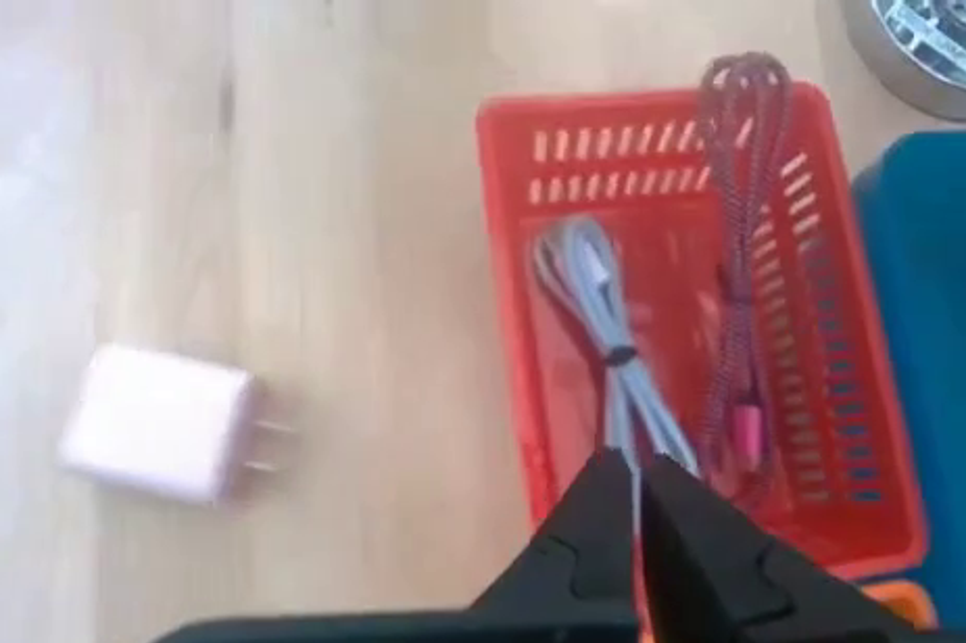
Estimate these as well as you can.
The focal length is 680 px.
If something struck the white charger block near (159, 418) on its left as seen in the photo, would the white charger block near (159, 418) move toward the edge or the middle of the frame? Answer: The middle
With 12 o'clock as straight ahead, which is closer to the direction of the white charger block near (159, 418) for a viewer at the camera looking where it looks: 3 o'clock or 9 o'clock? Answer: 9 o'clock
